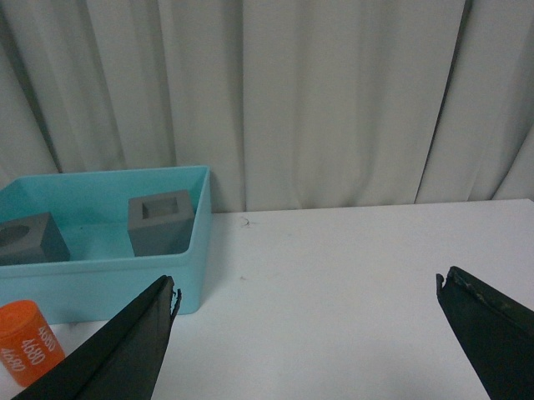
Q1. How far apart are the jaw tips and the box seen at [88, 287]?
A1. Approximately 13.8 inches

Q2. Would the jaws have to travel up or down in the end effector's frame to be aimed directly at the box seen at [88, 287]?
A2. Down

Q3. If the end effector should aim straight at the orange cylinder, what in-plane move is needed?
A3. Left by 9.3 inches and down by 8.3 inches

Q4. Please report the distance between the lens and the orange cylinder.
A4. Approximately 12.5 inches

